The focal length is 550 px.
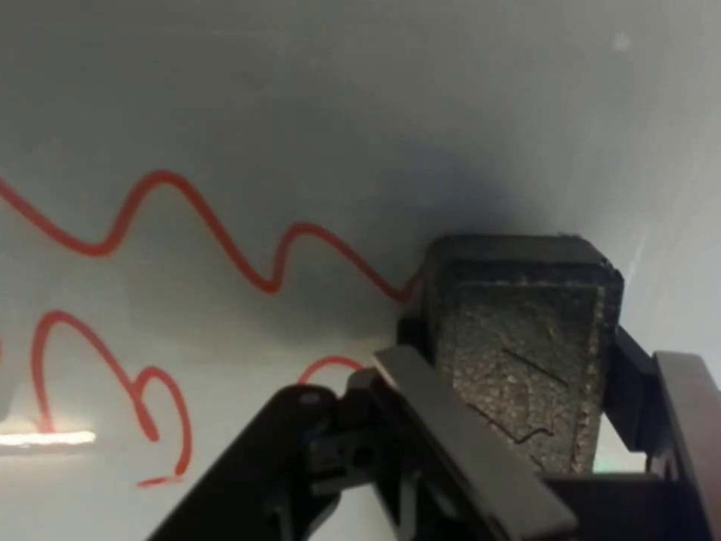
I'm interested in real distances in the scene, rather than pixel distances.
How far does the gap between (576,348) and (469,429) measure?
0.054 meters

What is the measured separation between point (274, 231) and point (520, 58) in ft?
0.275

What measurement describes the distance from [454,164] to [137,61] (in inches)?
3.23

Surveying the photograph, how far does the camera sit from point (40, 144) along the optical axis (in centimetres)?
12.2

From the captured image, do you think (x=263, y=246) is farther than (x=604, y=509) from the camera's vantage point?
Yes

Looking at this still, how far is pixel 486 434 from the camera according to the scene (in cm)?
9.3

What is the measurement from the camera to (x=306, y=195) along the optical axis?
143 millimetres

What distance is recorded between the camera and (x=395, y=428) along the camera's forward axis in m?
0.108

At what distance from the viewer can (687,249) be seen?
0.197 meters

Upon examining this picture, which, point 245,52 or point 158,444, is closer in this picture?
point 245,52

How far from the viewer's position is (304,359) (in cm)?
15.9

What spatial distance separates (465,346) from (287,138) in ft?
0.221

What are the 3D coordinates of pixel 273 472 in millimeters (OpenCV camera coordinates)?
(-14, 33, 90)

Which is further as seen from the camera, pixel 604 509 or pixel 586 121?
pixel 586 121

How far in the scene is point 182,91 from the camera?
0.416 ft

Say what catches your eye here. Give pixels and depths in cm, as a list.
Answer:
- words (269, 285): 14.8 cm
- black eraser (526, 315): 13.2 cm

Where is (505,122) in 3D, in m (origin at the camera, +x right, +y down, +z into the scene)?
(0.042, -0.043, 0.156)

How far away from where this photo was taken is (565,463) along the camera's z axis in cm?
14.4
